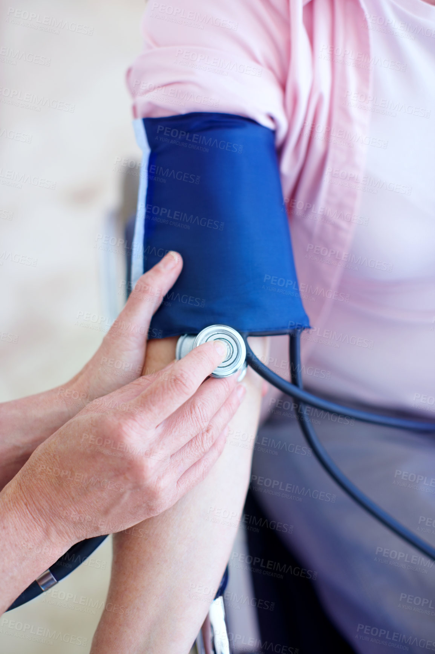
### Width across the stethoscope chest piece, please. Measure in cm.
4.3 centimeters or so.

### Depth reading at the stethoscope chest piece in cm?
Somewhere near 30.9 centimeters.

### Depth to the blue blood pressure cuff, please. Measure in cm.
Close to 32.0 centimeters.

